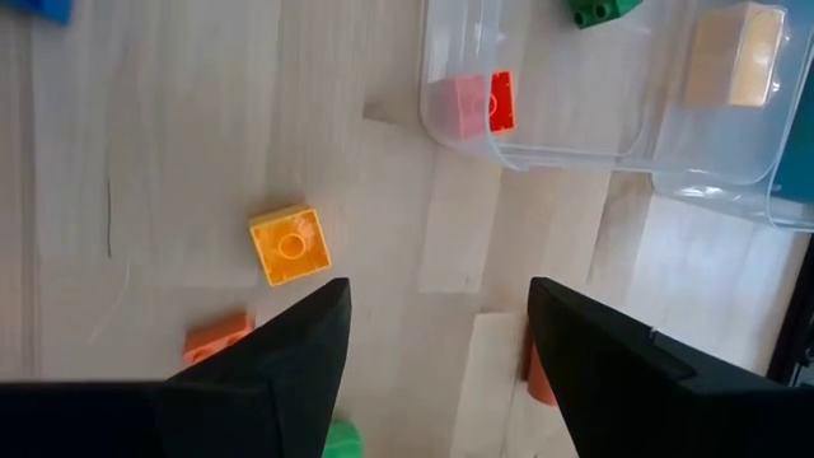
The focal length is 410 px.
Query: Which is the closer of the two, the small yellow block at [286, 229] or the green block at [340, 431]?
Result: small yellow block
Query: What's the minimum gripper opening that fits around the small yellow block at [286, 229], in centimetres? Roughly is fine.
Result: 3
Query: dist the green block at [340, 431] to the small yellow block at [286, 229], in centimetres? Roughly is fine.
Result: 13
